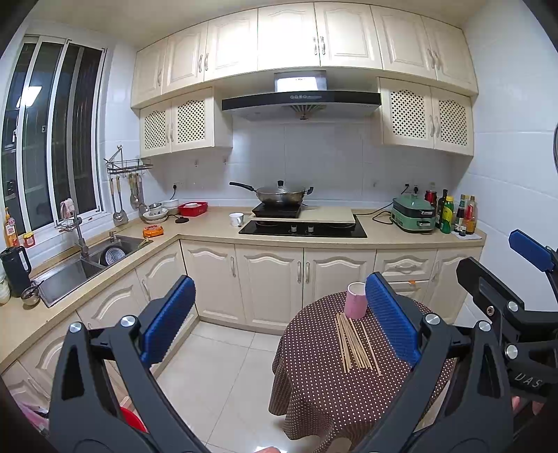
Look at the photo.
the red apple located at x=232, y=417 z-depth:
No red apple visible
the hob located at x=278, y=210 camera distance:
4.3ft
more distant of the brown dotted cloth located at x=331, y=393 / pixel x=306, y=215:
Pixel x=306, y=215
camera-to-green cooker located at x=413, y=212 distance:
3.6ft
estimated 3D distance, pixel x=220, y=213 to pixel x=380, y=42:
5.6ft
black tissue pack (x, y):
No black tissue pack in view
distance between pixel x=353, y=76 and the pink cup located at x=356, y=300:
4.0ft
